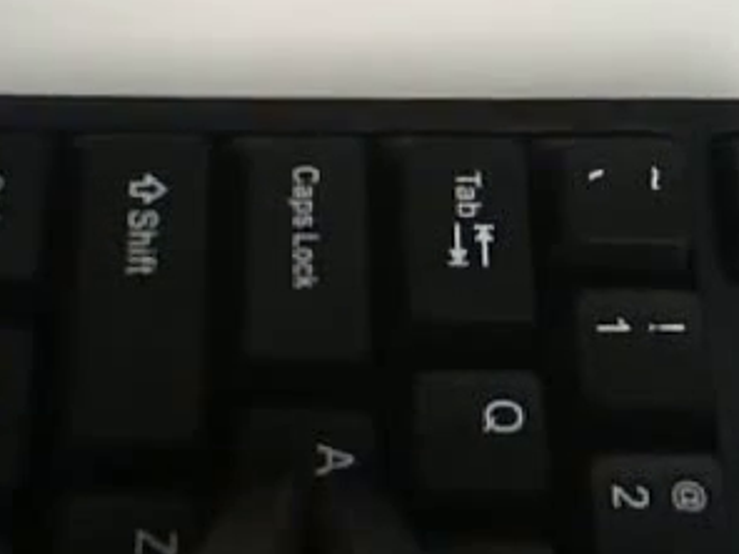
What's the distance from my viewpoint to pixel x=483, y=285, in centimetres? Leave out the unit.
14
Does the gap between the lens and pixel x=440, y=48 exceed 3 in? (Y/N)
Y
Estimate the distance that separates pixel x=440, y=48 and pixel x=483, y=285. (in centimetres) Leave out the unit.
5
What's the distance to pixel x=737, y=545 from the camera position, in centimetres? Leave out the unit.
13
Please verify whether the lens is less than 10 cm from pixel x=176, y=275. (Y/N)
N
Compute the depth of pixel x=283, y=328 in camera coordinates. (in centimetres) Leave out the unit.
14
